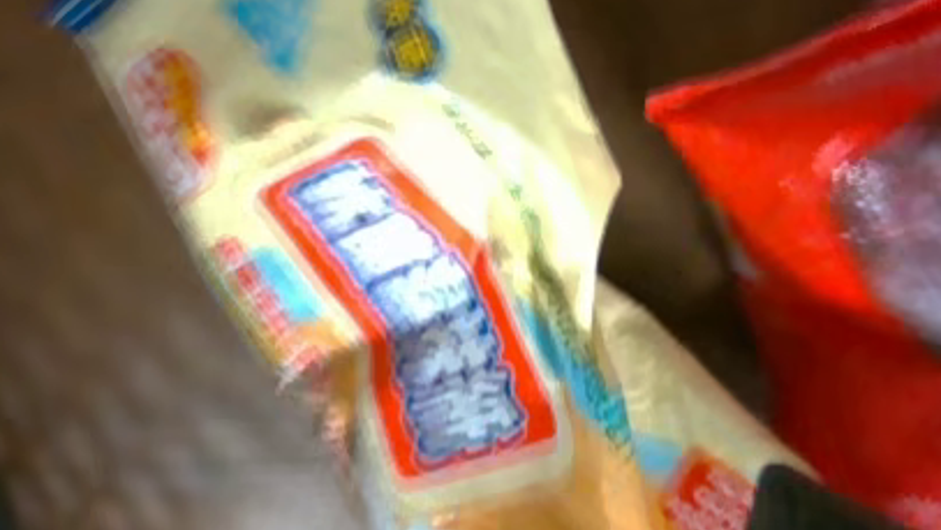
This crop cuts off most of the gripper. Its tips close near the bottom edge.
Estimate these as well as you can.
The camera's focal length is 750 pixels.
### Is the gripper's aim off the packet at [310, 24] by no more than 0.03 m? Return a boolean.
false

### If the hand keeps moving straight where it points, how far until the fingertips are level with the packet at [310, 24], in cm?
8.6 cm in the pointing direction.

